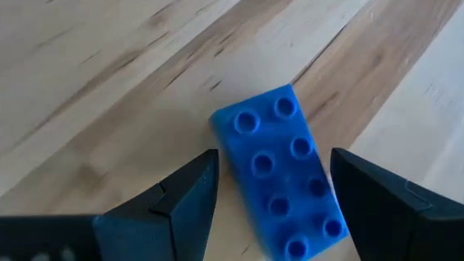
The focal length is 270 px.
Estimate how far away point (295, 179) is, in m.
0.103
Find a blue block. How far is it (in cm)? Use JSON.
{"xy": [261, 128], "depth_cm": 10.2}
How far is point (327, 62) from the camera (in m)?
0.139
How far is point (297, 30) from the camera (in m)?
0.137
